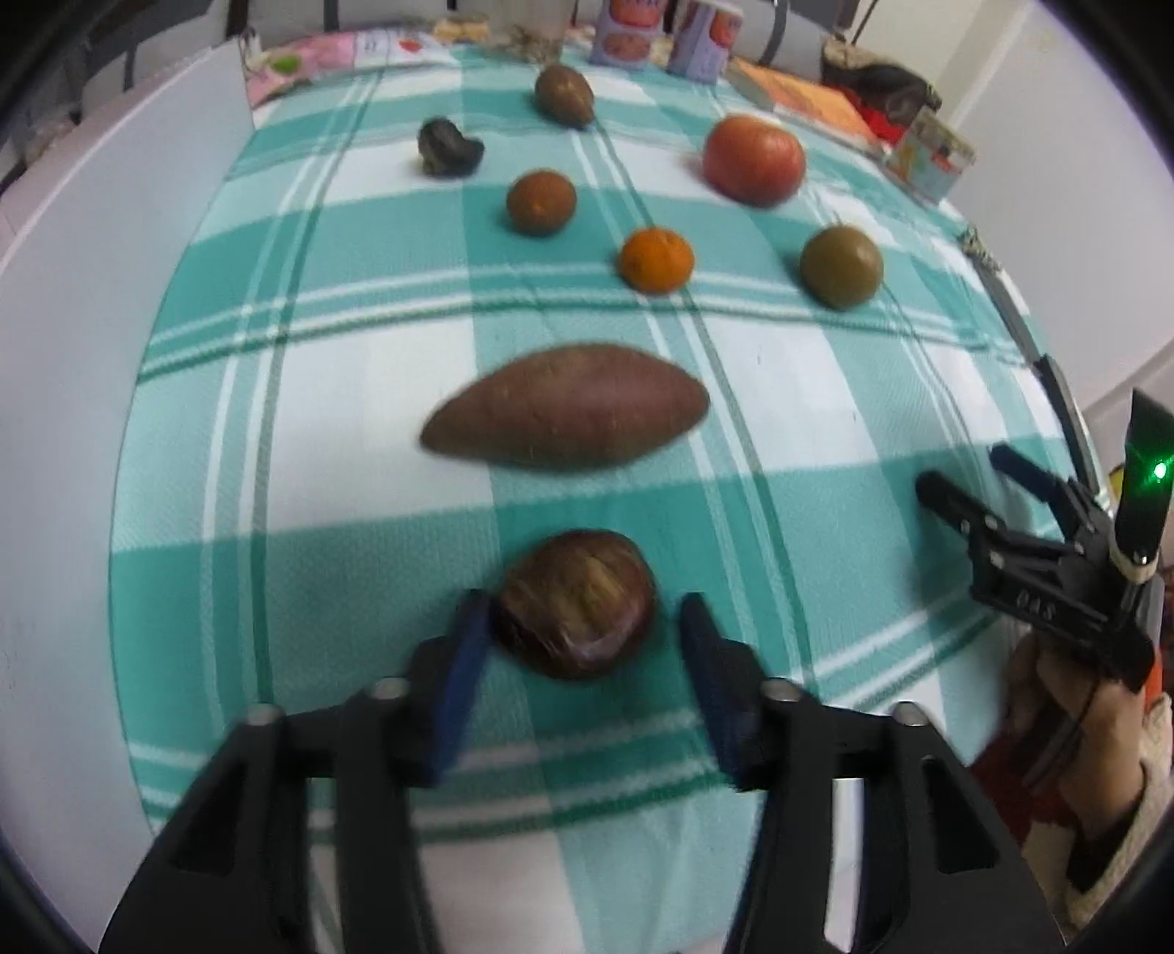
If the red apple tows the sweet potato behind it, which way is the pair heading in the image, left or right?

right

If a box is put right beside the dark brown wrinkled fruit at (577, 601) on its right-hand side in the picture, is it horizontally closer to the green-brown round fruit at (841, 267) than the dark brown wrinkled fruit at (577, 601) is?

yes

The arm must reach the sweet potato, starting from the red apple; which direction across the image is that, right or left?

left

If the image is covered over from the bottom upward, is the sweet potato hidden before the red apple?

yes

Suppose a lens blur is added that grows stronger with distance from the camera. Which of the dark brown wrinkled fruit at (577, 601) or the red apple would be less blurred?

the dark brown wrinkled fruit

